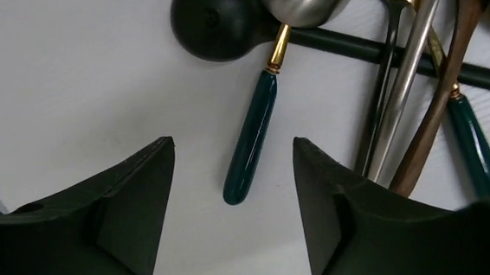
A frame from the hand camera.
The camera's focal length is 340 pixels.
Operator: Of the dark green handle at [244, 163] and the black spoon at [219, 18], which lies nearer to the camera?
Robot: The black spoon
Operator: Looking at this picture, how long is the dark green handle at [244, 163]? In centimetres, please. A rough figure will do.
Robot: About 8 centimetres
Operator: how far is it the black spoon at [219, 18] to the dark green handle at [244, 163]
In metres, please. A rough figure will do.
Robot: About 0.08 metres
